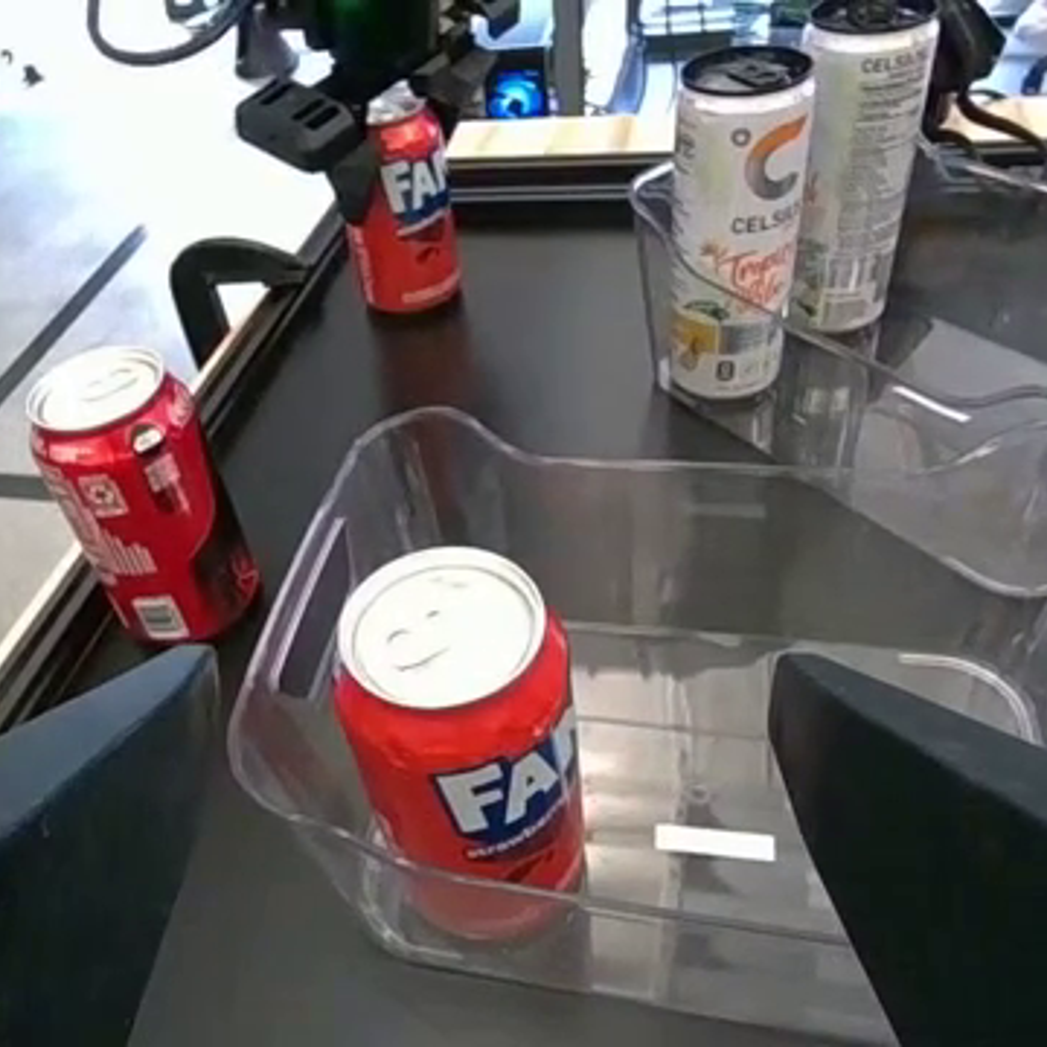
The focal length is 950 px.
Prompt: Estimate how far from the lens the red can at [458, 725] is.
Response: Looks like 227 mm.

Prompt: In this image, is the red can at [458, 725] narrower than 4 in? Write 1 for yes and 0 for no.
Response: 1

